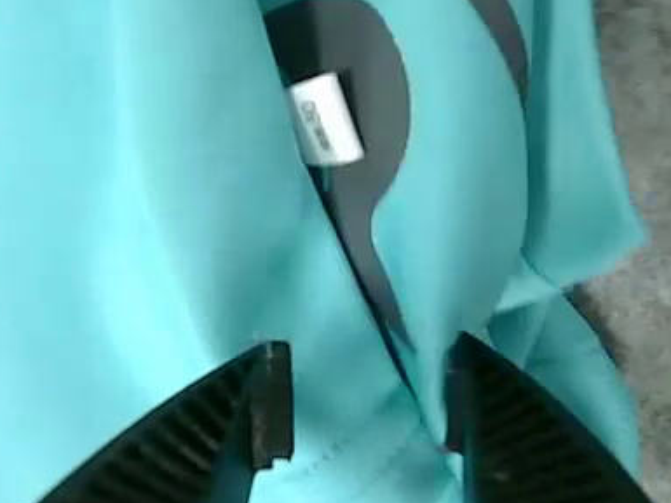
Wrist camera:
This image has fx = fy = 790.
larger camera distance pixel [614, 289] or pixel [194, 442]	pixel [614, 289]
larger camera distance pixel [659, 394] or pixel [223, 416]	pixel [659, 394]
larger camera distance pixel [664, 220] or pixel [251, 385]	pixel [664, 220]
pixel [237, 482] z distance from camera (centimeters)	10.8
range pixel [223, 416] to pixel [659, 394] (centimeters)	12.1
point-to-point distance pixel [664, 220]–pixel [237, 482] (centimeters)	11.3
